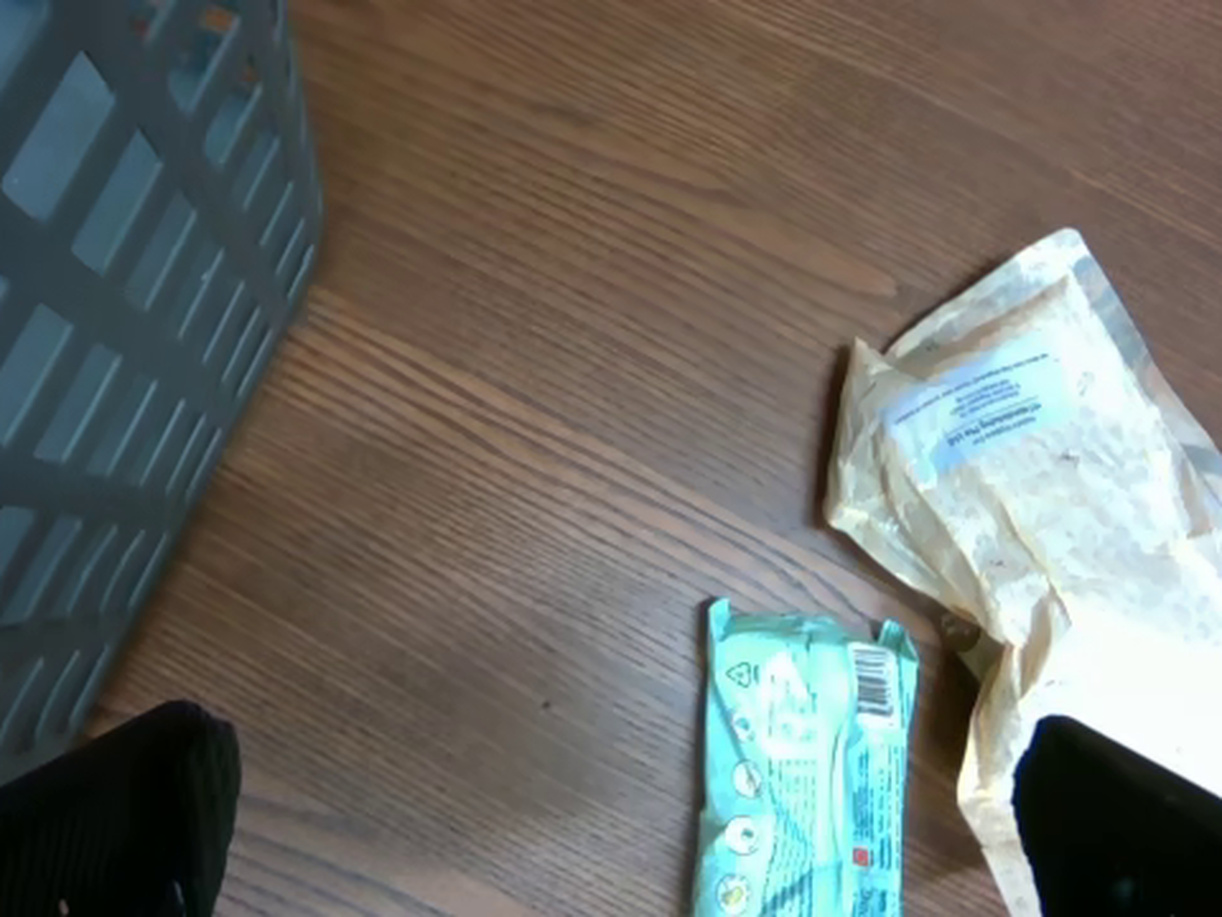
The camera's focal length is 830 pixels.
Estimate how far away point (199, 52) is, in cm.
16.8
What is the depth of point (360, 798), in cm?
29.3
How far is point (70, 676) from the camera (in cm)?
24.3
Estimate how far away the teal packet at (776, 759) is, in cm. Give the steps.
Real size ≈ 7.2 cm
Edges: (701, 757), (907, 765)
Apparent size = √((907 - 701)² + (765 - 757)²) = 206 px
Depth = focal length × real size / apparent size = 830 × 7.2 / 206 = 29.0 cm
